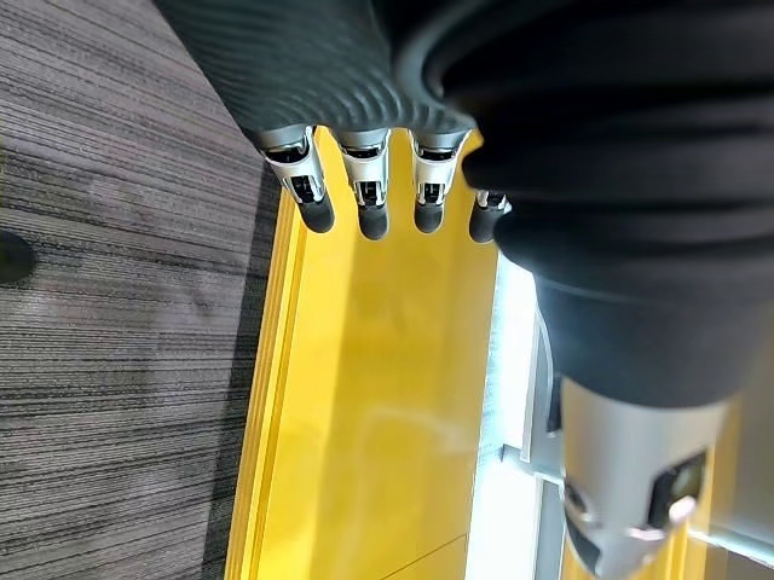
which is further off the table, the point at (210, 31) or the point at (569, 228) The point at (569, 228).
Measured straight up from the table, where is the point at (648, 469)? ~37.1cm.
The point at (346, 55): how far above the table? ~33.1cm.
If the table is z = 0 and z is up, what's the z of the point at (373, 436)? ~0.0cm.
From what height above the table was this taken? ~38.4cm.
